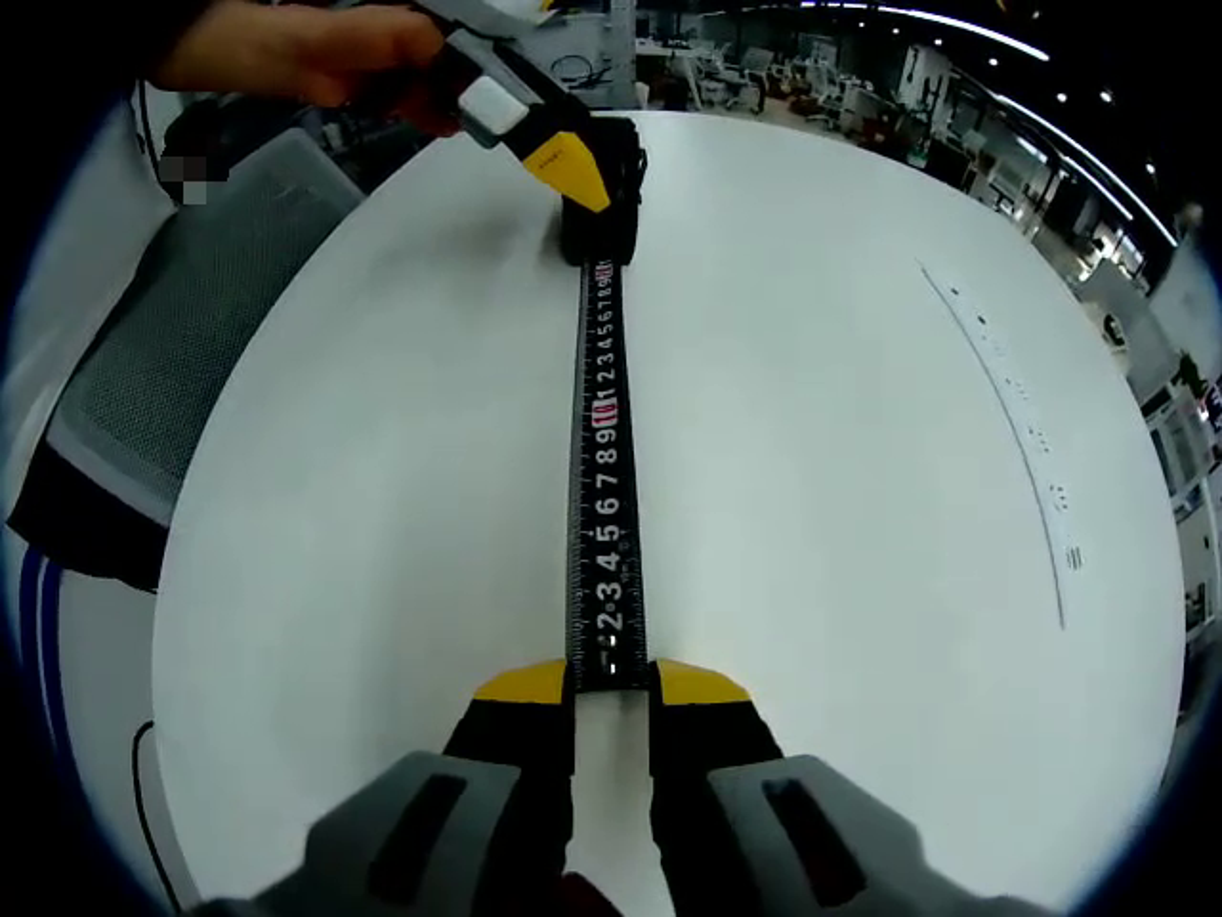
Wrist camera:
width of the tape measure near (608, 654) - 2.2 cm
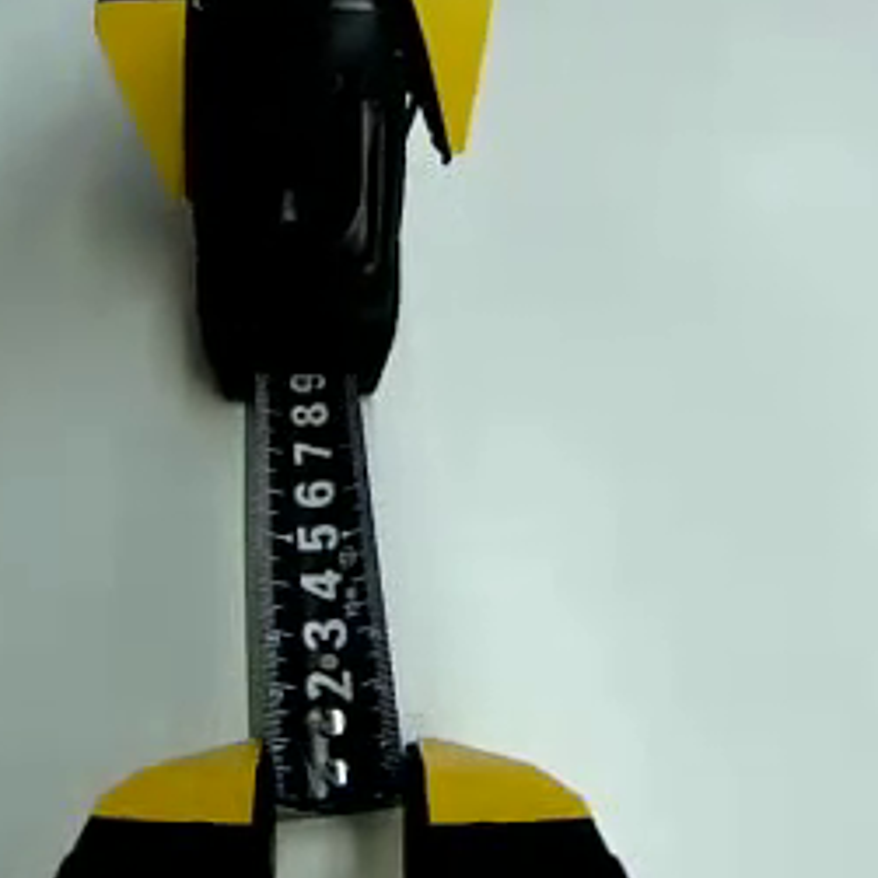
width of the black tape measure near (313, 547) - 2.3 cm
